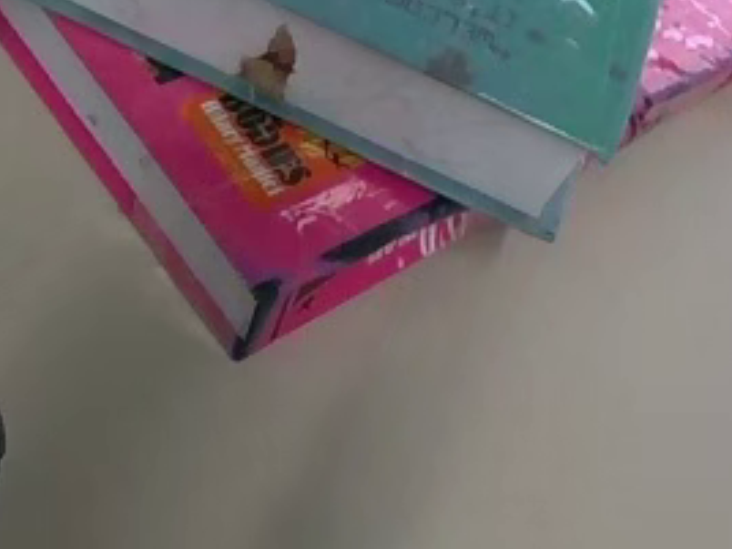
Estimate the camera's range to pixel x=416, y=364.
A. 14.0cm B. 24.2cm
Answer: B. 24.2cm
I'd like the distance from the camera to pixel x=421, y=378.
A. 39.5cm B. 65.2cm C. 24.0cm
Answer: C. 24.0cm
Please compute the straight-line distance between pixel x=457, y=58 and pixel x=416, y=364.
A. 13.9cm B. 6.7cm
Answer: B. 6.7cm
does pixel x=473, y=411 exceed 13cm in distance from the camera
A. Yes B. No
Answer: A. Yes
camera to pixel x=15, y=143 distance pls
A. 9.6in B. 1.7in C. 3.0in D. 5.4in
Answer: A. 9.6in
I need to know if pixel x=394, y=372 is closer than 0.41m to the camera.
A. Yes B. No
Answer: A. Yes
